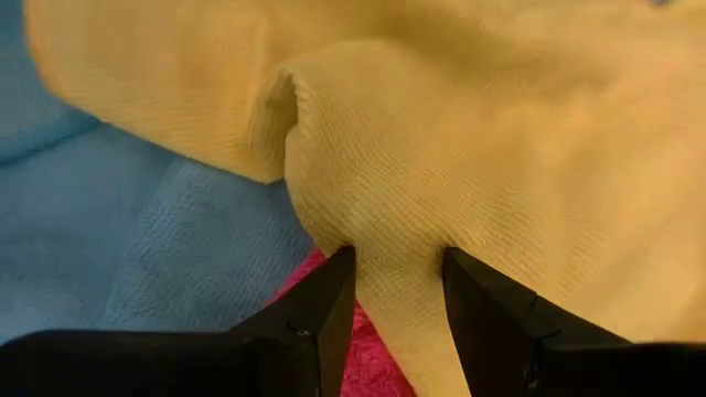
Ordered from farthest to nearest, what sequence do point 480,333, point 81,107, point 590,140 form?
point 590,140, point 81,107, point 480,333

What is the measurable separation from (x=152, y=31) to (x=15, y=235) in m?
0.08

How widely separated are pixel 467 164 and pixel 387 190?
0.03 meters

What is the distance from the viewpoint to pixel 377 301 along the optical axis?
0.11m

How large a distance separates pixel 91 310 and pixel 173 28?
0.09 meters

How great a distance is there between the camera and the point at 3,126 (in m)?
0.11

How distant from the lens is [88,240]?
0.11 meters

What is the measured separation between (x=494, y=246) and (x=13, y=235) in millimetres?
150

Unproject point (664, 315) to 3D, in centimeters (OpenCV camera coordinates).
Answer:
(12.4, 4.6, 14.3)

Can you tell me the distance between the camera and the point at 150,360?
3.6 centimetres

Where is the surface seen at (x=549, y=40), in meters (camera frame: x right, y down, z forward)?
(0.070, -0.059, 0.129)

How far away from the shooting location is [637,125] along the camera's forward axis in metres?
0.14

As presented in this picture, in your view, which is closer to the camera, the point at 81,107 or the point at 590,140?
the point at 81,107

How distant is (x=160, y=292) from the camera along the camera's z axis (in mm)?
108

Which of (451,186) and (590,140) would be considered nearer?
(451,186)

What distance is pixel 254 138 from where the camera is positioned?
0.11 meters

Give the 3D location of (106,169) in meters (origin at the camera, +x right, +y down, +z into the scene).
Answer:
(-0.083, -0.011, 0.118)

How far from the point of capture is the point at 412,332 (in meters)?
0.11

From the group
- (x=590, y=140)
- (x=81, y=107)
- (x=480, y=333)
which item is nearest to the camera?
(x=480, y=333)

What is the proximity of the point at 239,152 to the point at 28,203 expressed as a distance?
69 mm

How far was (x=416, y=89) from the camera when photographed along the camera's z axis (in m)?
0.12

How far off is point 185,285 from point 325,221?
49 mm

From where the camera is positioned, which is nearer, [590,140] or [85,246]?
[85,246]
